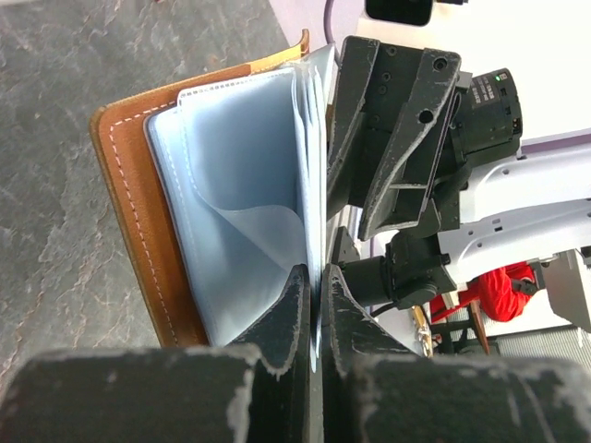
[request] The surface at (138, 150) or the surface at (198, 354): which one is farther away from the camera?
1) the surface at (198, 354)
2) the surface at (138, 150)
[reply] 2)
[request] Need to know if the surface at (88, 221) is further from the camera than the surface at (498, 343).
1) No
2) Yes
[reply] 1)
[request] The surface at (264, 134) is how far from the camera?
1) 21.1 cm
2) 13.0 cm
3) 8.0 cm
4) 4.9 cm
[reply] 2)
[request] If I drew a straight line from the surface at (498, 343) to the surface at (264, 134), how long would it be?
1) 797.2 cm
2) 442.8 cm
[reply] 2)
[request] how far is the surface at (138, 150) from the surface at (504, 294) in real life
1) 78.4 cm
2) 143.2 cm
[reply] 2)
